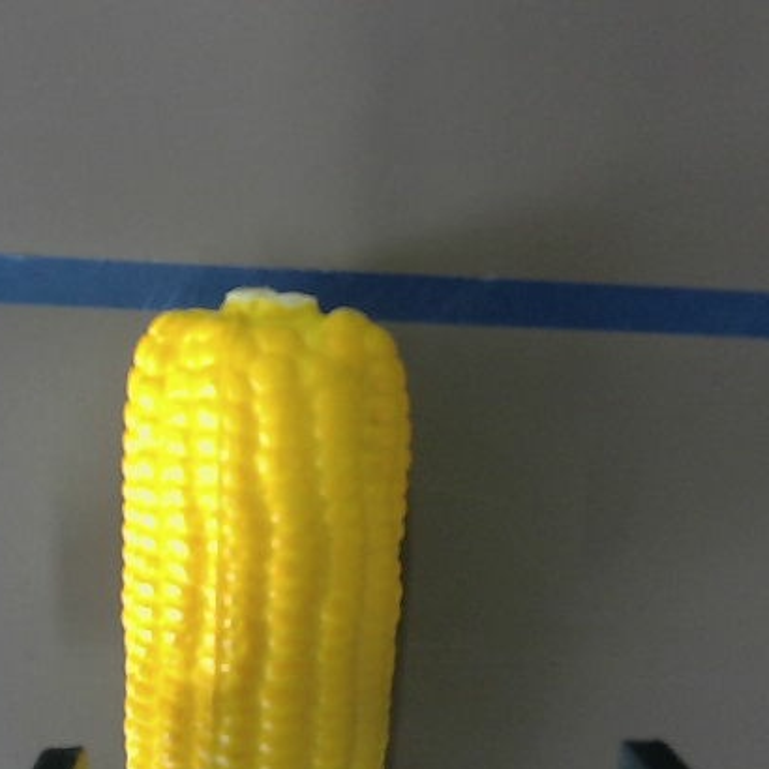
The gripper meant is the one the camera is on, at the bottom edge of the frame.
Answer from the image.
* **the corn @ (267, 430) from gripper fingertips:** 6.8 cm.
